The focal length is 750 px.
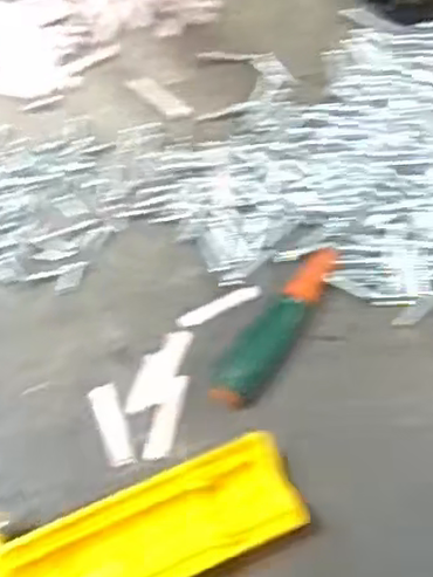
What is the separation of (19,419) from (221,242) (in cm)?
11.0

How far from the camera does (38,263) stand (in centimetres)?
31.4

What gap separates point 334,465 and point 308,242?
9.1 cm

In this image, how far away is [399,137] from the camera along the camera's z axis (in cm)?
33.4

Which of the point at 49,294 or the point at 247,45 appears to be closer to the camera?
the point at 49,294

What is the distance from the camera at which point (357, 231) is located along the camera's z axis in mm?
318

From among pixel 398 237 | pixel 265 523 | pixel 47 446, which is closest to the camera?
pixel 265 523

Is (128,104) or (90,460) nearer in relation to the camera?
(90,460)

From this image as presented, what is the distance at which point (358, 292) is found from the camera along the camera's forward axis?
1.027 feet

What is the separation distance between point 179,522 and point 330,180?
15.6 centimetres

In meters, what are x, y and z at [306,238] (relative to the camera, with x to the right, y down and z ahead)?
(0.038, -0.022, 0.319)

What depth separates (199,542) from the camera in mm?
262

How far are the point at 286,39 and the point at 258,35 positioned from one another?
14mm

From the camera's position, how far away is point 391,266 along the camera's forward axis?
0.32m

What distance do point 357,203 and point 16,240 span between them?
0.15 m

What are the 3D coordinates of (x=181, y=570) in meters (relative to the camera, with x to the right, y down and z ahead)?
(-0.012, 0.096, 0.259)

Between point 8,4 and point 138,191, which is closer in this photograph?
point 138,191

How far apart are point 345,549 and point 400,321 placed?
9.3 cm

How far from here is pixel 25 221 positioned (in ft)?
1.05

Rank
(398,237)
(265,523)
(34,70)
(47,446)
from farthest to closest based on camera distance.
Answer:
1. (34,70)
2. (398,237)
3. (47,446)
4. (265,523)

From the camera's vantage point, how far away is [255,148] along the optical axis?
1.102 ft

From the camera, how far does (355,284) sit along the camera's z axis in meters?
0.31

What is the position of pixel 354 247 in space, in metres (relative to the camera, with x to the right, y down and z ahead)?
(0.058, -0.017, 0.317)
